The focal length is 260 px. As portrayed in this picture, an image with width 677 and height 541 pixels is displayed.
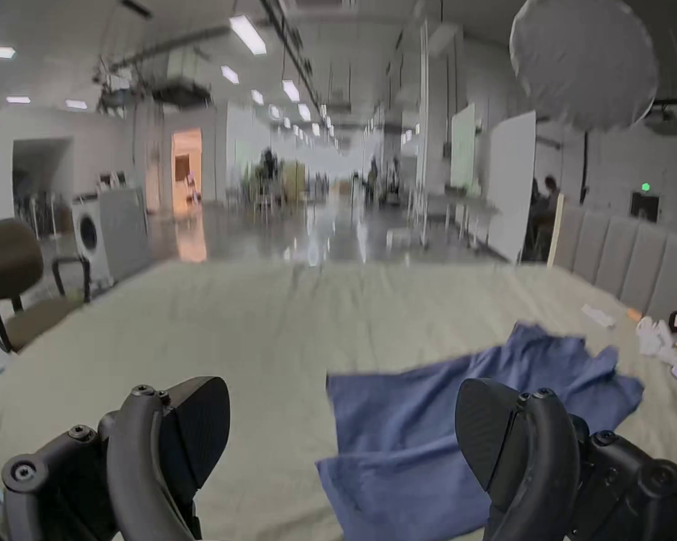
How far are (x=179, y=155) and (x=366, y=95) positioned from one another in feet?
19.065

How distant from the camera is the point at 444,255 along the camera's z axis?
121.76 inches

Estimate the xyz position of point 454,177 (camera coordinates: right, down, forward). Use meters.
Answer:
(2.058, -1.639, 4.144)

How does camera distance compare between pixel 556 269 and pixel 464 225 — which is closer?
pixel 556 269

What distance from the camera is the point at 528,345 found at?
474 mm

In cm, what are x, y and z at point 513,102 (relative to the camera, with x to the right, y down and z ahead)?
(476.7, -454.2, 507.1)

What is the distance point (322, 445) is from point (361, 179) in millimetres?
7837

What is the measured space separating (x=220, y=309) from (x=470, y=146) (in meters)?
4.257

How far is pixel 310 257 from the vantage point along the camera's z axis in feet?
10.059

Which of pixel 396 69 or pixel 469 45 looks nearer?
pixel 469 45

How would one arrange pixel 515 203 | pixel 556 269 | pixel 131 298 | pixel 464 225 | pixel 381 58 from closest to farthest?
1. pixel 131 298
2. pixel 556 269
3. pixel 515 203
4. pixel 464 225
5. pixel 381 58

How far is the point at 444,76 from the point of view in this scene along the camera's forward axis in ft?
15.738

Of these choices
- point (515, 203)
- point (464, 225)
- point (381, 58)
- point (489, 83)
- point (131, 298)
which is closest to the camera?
point (131, 298)

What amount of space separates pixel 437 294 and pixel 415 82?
7889 millimetres

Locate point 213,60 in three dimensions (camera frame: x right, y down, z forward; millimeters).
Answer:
(-3645, -5986, 5306)

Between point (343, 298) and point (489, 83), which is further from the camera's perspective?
point (489, 83)

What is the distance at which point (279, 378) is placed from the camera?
0.450 meters

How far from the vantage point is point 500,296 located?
785 mm

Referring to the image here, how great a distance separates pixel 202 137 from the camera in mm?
6027

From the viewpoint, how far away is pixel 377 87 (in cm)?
659.6

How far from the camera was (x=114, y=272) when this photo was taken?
1820mm

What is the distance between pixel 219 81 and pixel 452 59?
21.015 feet

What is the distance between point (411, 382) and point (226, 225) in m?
5.078
